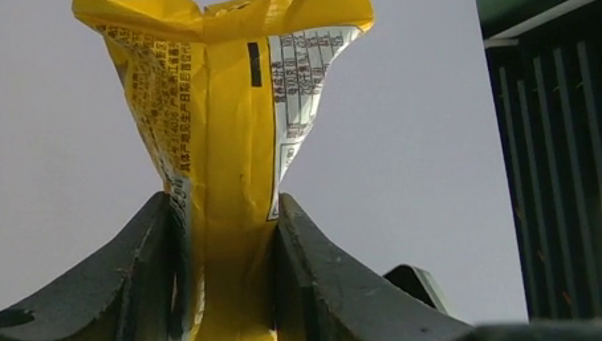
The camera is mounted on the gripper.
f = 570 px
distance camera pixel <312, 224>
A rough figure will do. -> 112 millimetres.
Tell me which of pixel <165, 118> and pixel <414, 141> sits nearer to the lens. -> Pixel <165, 118>.
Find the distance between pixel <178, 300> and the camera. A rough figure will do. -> 124 millimetres.
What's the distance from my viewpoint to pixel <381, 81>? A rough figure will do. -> 991 millimetres.
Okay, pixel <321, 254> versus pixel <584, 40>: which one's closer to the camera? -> Pixel <321, 254>.
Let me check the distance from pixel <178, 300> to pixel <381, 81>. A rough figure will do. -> 899 millimetres.
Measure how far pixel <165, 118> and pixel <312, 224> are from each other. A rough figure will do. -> 37 millimetres.
